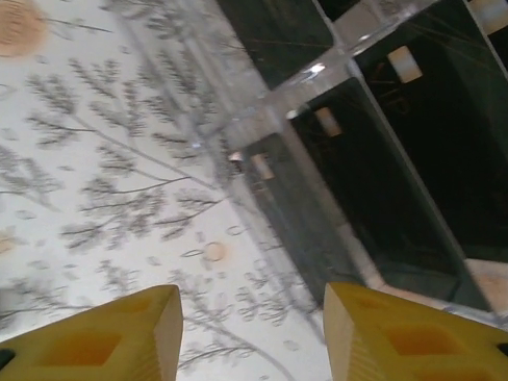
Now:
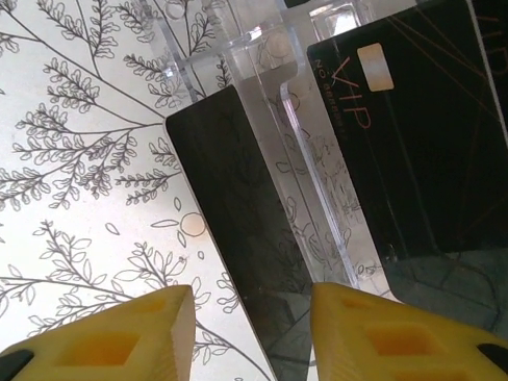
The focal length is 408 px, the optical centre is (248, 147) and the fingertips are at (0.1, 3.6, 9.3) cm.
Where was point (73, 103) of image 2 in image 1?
[119, 171]
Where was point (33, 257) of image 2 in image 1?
[97, 289]
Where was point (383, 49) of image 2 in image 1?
[330, 110]
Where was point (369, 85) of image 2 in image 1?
[327, 133]
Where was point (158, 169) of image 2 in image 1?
[183, 212]
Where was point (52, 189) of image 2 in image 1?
[108, 236]
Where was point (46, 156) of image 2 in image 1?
[102, 211]
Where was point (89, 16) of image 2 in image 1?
[125, 109]
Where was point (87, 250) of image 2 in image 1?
[138, 279]
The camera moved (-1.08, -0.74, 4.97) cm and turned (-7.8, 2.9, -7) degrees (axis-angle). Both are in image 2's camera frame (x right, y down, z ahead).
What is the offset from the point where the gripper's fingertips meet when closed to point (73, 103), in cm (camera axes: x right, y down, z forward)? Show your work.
Same point in image 1: (119, 171)
Lens distortion: small
Corrected for the turn = (119, 171) rotated by (7.8, -2.9, 7) degrees = (97, 98)
Shift in x = 97 - 73 = 24 px
Pixels from centre = 97 - 248 = -151 px
Depth = (focal length · move right - pixels from centre · move ahead) / shift = (408 · (-1.08) - (-151) · 4.97) / 24 = (-440.64 - (-750.47)) / 24 = 309.83 / 24 = 12.9 cm
Right of the camera = (x - centre x) · depth / focal length = (73 - 248) · 12.9 / 408 = -5.5 cm
Down from the camera = (y - centre y) · depth / focal length = (103 - 147) · 12.9 / 408 = -1.4 cm
Offset = (right, down, depth) - fingertips = (-5.5, -1.4, 12.9) - (0.1, 3.6, 9.3) = (-5.6, -5.0, 3.6) cm
Would the fingertips close on that exact spot? no
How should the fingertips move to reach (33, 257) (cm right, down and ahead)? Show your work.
Same point in image 1: (97, 289)
Lens distortion: small
Corrected for the turn = (97, 289) rotated by (7.8, -2.9, 7) degrees = (66, 211)
Shift in y = 211 - 257 = -46 px
Pixels from centre = 211 - 147 = 64 px
Depth = (focal length · move down - pixels from centre · move ahead) / shift = (408 · (-0.74) - 64 · 4.97) / (-46) = (-301.92 - 318.08) / (-46) = -620 / (-46) = 13.5 cm
Right of the camera = (x - centre x) · depth / focal length = (33 - 248) · 13.5 / 408 = -7.1 cm
Down from the camera = (y - centre y) · depth / focal length = (257 - 147) · 13.5 / 408 = 3.6 cm
Offset = (right, down, depth) - fingertips = (-7.1, 3.6, 13.5) - (0.1, 3.6, 9.3) = (-7.2, 0.0, 4.2) cm
Would the fingertips close on that exact spot? no
